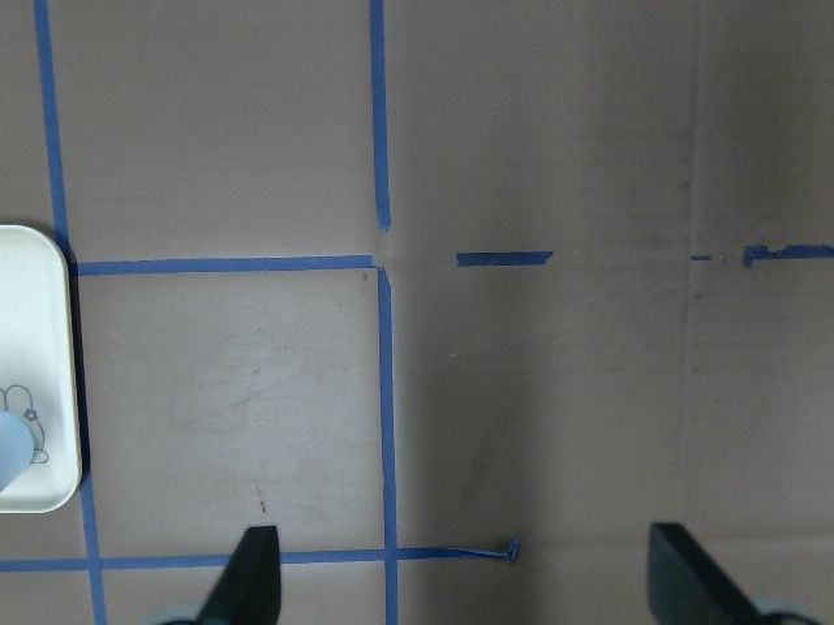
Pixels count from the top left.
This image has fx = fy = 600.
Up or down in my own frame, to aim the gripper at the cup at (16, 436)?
down
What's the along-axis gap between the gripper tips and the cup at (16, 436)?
11.1 inches
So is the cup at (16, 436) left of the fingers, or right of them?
left
